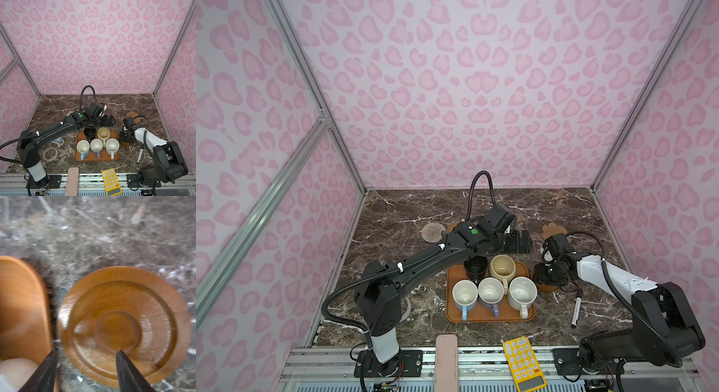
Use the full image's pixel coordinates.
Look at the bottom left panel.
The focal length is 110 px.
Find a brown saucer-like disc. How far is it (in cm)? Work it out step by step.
Position in the image: (125, 325)
Endpoints: (58, 331), (190, 320)
Span in pixels = sqrt((190 - 58)^2 + (331 - 320)^2) = 132 px
Actual span: about 10.9 cm
Distance from the camera = focal length * actual span / span in pixels = 110 * 10.9 / 132 = 9.1 cm
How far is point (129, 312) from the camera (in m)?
0.092
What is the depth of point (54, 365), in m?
0.087
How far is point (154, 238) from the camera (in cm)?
8.3
